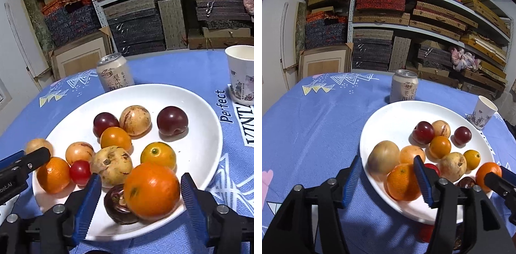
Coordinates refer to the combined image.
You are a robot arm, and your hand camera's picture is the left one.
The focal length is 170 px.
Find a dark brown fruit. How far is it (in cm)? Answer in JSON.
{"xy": [117, 206], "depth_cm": 14.3}
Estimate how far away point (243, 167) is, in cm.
16.1
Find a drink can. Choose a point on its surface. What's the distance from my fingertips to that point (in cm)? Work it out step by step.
Where the fingertips would meet: at (143, 180), depth ≈ 12.9 cm
Drink can: at (114, 72), depth ≈ 29.6 cm
Forward = object depth − fingertip depth = 29.6 − 12.9 = 16.7 cm
Right of the fingertips ≈ -5.1 cm
Down from the fingertips ≈ -14.9 cm
Distance = √(forward² + right² + down²) = √(16.7² + (-5.1)² + (-14.9)²) = 23.0 cm
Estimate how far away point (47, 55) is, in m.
1.31
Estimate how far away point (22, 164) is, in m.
0.13
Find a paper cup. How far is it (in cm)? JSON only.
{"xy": [247, 72], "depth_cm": 19.4}
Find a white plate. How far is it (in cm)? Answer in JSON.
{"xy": [197, 121], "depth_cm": 21.2}
